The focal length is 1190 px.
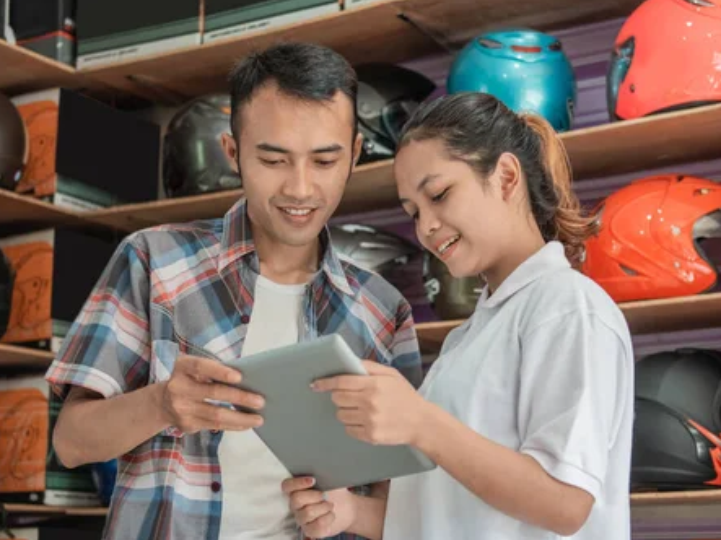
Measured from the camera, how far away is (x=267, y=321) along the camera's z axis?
2137 millimetres

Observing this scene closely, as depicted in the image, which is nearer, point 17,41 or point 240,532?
point 240,532

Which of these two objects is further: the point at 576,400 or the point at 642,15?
the point at 642,15

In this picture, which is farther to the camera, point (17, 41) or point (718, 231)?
point (17, 41)

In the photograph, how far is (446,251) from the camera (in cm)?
186

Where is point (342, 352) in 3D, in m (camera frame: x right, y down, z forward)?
(-0.02, 0.10, 1.51)

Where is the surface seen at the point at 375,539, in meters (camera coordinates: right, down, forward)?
(0.02, 0.44, 1.96)

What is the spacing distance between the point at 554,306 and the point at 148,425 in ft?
2.08

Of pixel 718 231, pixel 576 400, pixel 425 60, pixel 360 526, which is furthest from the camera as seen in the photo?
pixel 425 60

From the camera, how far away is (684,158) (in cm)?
359

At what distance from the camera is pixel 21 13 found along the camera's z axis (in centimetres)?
447

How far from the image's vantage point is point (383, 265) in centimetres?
374

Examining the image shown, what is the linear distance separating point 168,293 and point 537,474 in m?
0.79

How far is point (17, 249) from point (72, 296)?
275mm

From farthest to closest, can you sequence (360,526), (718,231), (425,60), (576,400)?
(425,60) > (718,231) > (360,526) > (576,400)

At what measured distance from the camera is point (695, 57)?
3.23m

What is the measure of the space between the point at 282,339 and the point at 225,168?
6.25 feet

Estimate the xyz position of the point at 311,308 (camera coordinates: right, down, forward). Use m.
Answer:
(-0.09, 0.07, 2.15)

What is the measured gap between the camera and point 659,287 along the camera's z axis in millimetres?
3205

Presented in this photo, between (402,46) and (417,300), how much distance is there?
87 cm

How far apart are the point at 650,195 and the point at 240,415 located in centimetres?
192

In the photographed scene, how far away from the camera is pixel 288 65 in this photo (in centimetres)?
211

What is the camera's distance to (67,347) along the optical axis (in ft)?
6.61
